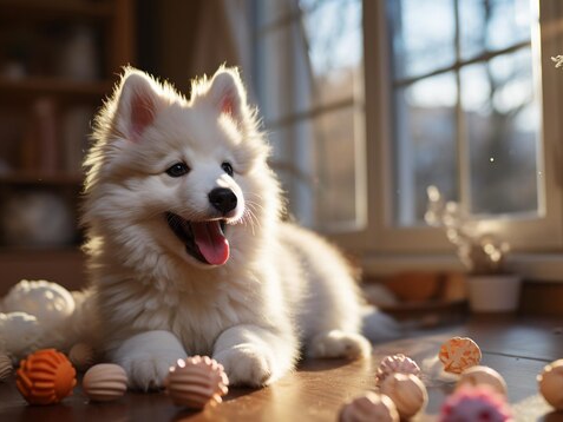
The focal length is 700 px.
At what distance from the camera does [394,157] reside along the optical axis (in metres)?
2.46

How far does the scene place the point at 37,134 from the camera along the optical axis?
319 cm

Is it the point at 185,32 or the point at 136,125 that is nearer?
the point at 136,125

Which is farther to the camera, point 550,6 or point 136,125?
point 550,6

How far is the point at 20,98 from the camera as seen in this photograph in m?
3.34

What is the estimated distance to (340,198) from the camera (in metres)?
2.77

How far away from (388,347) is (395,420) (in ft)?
2.41

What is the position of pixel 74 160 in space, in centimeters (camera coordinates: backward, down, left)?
(-327, -23, 97)

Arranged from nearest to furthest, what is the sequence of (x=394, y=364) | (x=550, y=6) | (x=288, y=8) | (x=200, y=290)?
(x=394, y=364) → (x=200, y=290) → (x=550, y=6) → (x=288, y=8)

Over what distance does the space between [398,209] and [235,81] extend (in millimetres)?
1287

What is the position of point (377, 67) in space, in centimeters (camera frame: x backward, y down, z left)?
(-247, -51, -34)

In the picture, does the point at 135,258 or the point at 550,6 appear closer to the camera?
the point at 135,258

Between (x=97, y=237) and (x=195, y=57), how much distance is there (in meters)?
2.10

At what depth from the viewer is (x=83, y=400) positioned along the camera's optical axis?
989mm

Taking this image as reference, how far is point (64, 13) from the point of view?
3.30 metres

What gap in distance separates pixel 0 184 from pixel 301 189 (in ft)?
4.63

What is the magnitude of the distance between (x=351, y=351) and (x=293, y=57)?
76.2 inches

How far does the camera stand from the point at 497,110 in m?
2.09

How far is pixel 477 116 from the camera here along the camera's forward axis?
217 centimetres

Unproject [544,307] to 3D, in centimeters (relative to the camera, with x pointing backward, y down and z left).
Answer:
(-185, 26, -70)

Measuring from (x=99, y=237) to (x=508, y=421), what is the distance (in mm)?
846

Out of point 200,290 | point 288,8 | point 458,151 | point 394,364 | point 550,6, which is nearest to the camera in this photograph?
point 394,364

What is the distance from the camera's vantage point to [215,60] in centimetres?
310
